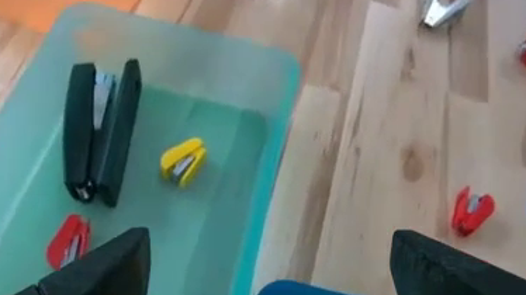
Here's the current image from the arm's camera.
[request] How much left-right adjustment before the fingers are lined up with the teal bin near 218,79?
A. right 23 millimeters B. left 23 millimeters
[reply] B
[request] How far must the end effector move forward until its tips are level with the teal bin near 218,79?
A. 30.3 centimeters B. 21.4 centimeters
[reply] A
